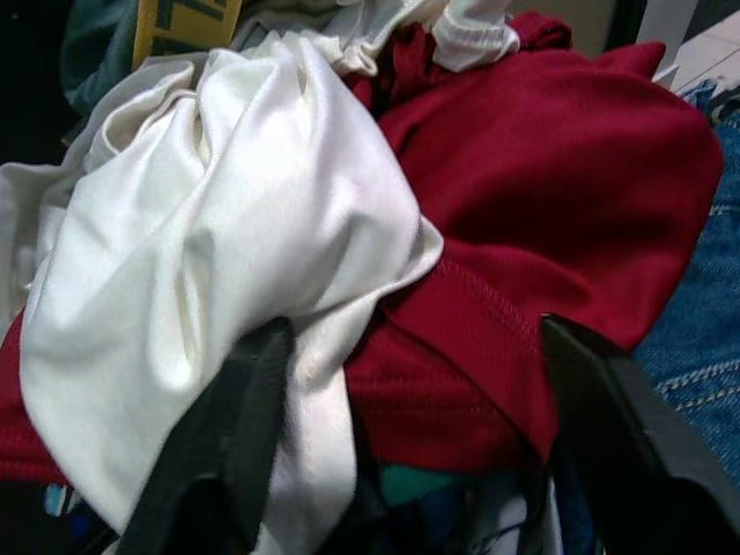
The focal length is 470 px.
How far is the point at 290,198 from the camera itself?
0.338 feet

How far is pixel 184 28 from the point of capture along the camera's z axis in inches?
6.58

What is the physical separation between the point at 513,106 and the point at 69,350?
0.439 ft

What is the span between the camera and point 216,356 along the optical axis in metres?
0.094

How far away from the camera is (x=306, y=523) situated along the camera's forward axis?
9.8cm

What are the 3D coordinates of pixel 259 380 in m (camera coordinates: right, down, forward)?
(-0.020, 0.019, 0.086)

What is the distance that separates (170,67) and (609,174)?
0.487 ft

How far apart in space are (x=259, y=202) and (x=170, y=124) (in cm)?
5.2

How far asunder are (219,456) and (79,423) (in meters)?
0.055

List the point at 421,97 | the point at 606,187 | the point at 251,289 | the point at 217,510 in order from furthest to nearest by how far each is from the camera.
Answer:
the point at 421,97, the point at 606,187, the point at 251,289, the point at 217,510

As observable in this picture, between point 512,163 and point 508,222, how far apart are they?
0.016m

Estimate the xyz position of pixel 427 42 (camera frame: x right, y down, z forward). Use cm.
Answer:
(2.0, -8.0, 16.0)

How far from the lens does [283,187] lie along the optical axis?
104 millimetres

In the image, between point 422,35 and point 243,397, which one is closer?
point 243,397

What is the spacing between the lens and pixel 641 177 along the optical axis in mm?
125

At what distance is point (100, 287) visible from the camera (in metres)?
0.112

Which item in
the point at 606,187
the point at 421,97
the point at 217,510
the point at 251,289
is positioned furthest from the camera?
the point at 421,97

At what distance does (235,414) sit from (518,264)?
0.075m

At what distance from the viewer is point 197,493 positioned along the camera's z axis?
6.7cm

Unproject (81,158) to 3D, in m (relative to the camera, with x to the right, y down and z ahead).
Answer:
(-0.106, -0.043, 0.172)

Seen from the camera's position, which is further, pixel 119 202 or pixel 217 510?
pixel 119 202

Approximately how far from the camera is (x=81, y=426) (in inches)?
4.08

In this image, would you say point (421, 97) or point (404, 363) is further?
point (421, 97)
